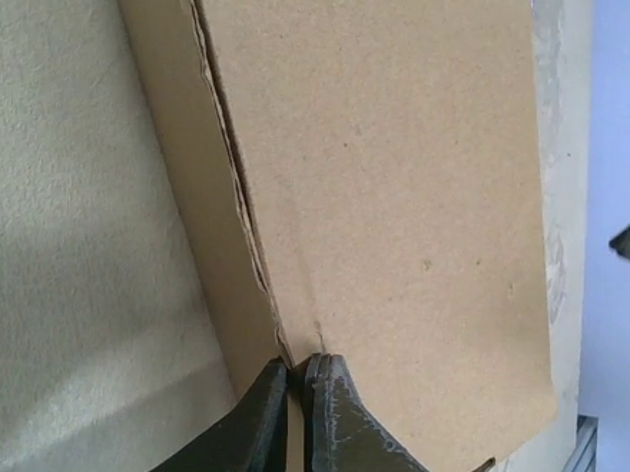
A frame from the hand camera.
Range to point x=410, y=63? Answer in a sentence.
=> From the lens, point x=410, y=63 is about 14.5 cm away.
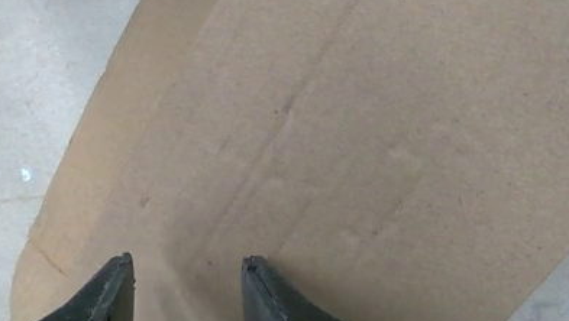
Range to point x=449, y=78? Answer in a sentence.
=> From the lens, point x=449, y=78 is about 12.8 cm away.
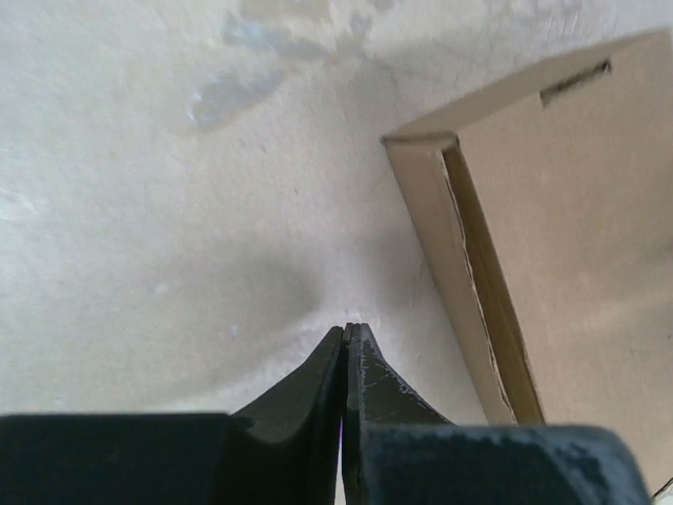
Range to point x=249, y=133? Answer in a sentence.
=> From the lens, point x=249, y=133 is about 15.0 cm away.
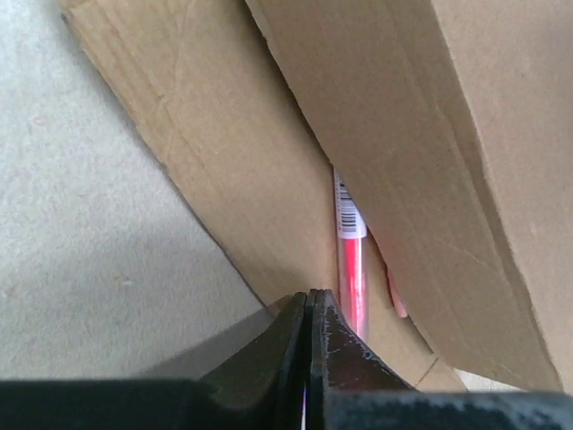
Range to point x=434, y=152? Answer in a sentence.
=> From the lens, point x=434, y=152 is about 11.3 cm away.
